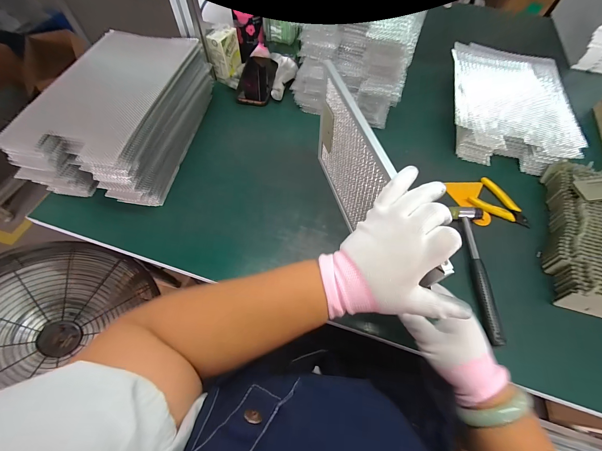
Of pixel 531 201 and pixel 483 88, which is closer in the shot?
pixel 531 201

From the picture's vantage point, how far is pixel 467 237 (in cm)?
47.2

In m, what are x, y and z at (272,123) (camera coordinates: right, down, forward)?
(-0.070, -0.251, 0.648)

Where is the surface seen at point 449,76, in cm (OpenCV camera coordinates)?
(35.0, -35.1, 62.0)

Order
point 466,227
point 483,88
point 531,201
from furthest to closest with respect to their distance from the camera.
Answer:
point 483,88, point 531,201, point 466,227

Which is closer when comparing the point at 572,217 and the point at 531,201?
the point at 572,217

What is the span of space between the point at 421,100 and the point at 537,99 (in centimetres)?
24.2

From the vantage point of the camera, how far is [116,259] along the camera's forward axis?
2.595 feet

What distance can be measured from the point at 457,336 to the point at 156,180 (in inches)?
20.74

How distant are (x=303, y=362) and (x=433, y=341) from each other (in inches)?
7.95

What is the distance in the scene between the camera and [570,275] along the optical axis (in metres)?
0.416

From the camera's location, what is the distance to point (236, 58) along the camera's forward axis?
26.30 inches

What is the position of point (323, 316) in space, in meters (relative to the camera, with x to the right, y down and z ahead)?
(0.023, 0.092, 0.265)

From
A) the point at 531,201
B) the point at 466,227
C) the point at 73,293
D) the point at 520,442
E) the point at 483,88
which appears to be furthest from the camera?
the point at 73,293

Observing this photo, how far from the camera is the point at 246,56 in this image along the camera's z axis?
0.704 metres

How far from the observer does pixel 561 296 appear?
41.7 centimetres

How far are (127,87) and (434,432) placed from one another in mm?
951

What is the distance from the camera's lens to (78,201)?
519 millimetres

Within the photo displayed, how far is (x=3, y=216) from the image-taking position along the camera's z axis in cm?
137.2

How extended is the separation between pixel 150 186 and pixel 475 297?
23.24 inches

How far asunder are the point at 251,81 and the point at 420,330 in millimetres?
789

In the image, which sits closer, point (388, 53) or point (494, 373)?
point (494, 373)

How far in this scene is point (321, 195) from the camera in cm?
53.8
